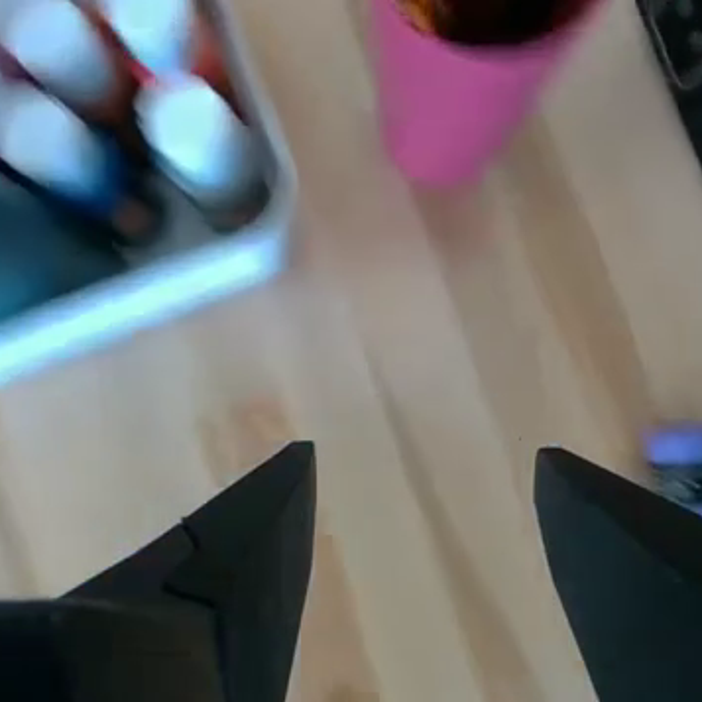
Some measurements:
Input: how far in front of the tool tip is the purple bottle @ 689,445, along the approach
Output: 149 millimeters.
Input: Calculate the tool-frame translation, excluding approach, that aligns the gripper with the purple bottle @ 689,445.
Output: 127 millimeters to the right, 73 millimeters down.
